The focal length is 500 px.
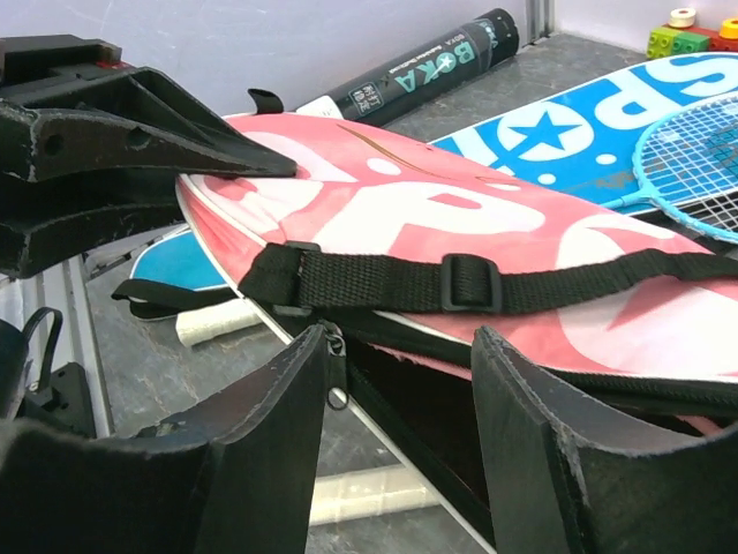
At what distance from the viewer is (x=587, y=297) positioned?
0.504ft

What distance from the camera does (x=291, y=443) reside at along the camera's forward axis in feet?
0.325

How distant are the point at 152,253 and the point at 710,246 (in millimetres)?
502

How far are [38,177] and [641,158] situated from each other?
0.443m

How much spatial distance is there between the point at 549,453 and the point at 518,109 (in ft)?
1.794

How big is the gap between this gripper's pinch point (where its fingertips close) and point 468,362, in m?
0.025

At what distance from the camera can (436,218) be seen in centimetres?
19.6

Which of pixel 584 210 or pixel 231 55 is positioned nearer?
pixel 584 210

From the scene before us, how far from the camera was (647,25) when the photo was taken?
23.97 inches

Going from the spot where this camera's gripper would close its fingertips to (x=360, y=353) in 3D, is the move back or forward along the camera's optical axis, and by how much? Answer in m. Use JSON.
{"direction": "forward", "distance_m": 0.028}

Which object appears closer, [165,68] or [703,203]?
[703,203]

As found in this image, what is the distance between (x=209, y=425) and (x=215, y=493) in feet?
0.056

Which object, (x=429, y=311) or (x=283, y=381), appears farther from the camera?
(x=429, y=311)

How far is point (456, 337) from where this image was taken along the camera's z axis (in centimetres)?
15.7

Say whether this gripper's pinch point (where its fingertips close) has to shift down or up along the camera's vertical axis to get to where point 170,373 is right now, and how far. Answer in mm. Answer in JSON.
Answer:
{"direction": "down", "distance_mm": 64}

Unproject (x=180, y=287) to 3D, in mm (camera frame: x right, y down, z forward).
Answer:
(-166, 10, 454)

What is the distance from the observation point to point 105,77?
0.201 metres

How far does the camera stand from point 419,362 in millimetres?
163

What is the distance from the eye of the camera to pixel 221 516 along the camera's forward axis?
6.4 centimetres

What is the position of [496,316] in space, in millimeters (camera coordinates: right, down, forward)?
(42, 13, 160)

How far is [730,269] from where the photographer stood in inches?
5.93

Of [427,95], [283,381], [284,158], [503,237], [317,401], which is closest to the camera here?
[283,381]

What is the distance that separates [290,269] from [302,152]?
112 millimetres

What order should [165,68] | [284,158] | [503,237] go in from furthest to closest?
1. [165,68]
2. [284,158]
3. [503,237]

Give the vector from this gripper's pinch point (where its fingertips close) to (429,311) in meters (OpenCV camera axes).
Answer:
(0.011, -0.006, 0.014)

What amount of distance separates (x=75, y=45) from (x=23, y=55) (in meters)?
0.031

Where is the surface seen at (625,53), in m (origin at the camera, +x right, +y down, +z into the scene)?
(0.326, -0.284, 0.608)
